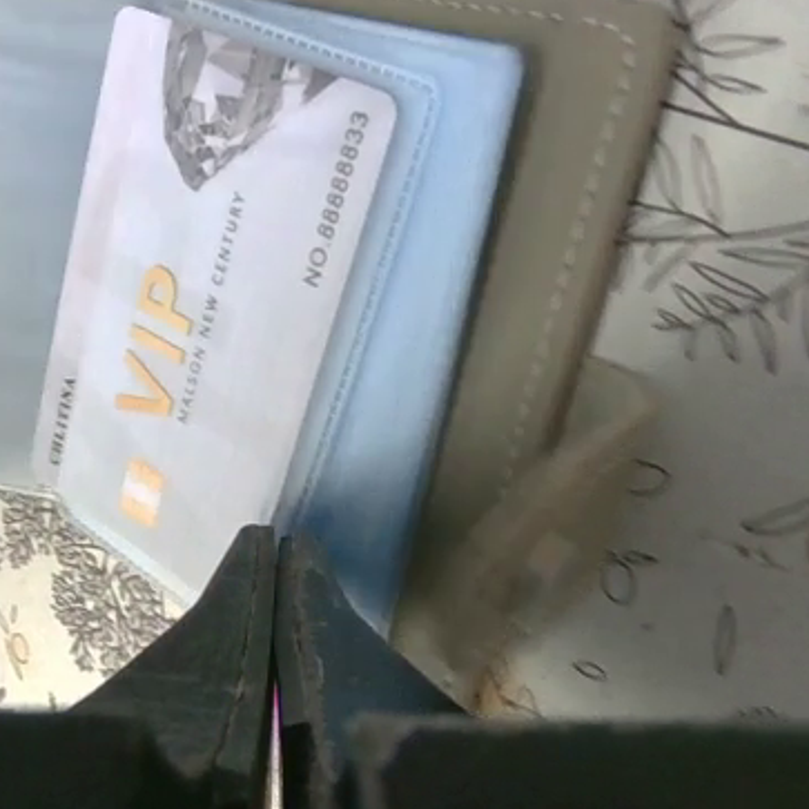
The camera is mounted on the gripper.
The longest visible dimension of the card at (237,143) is 8.3 cm.
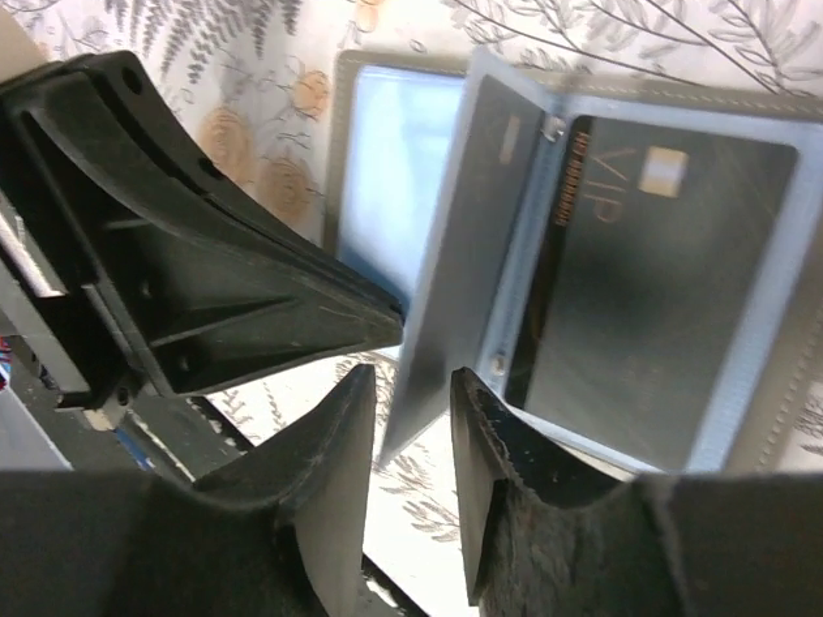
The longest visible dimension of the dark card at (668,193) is 8.4 cm.
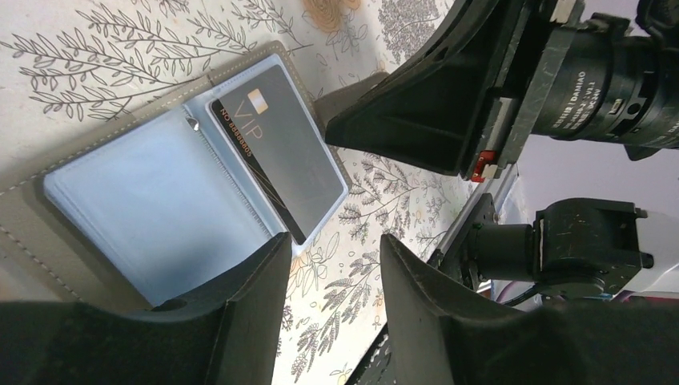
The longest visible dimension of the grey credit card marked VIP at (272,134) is 8.4 cm.
